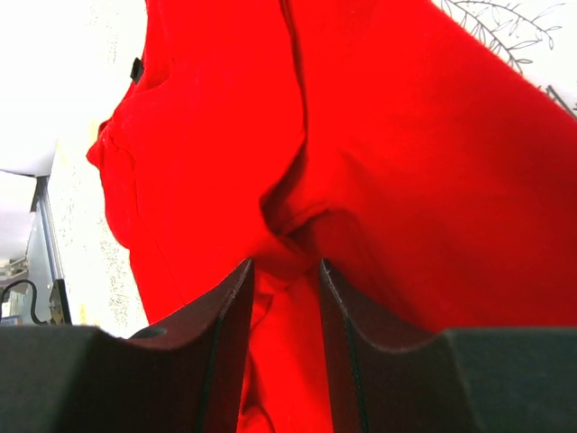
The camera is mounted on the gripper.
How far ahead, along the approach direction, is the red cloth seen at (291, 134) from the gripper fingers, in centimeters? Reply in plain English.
In the gripper's forward direction, the gap from the tips to the red cloth seen at (291, 134) measures 4.4 cm.
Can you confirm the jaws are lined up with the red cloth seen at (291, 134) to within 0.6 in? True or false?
false
